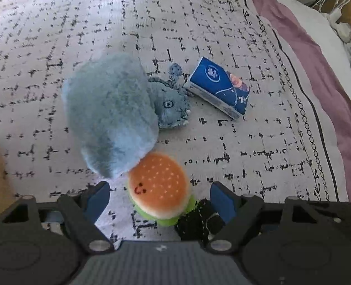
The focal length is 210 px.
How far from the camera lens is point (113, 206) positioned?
17.3 cm

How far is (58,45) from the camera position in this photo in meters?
0.228

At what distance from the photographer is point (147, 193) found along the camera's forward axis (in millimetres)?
140

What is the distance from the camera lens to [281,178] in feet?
0.741

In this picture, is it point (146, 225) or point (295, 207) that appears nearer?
point (295, 207)

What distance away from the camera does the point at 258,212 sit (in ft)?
0.270

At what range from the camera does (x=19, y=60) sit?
209mm

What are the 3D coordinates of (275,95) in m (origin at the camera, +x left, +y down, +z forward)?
(-0.148, -0.067, 0.273)

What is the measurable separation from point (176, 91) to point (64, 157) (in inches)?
5.19

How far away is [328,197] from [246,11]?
15.63 inches

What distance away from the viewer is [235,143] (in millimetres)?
225

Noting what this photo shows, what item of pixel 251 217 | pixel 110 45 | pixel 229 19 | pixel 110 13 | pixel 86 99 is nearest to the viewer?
pixel 251 217

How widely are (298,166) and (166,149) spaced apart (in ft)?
0.586

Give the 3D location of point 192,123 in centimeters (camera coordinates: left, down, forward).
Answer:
(-1.8, -2.0, 22.0)

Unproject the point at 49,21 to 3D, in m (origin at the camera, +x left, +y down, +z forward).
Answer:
(0.201, -0.195, 0.245)

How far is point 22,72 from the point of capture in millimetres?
202

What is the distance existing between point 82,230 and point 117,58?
11.9 cm

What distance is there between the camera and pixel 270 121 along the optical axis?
0.255 metres

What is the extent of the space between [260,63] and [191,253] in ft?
1.019

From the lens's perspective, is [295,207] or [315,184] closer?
[295,207]

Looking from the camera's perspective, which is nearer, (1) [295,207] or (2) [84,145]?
(1) [295,207]

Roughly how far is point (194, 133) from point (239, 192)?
0.078m

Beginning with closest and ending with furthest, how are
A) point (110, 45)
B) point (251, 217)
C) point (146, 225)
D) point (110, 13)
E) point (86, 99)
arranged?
1. point (251, 217)
2. point (86, 99)
3. point (146, 225)
4. point (110, 45)
5. point (110, 13)
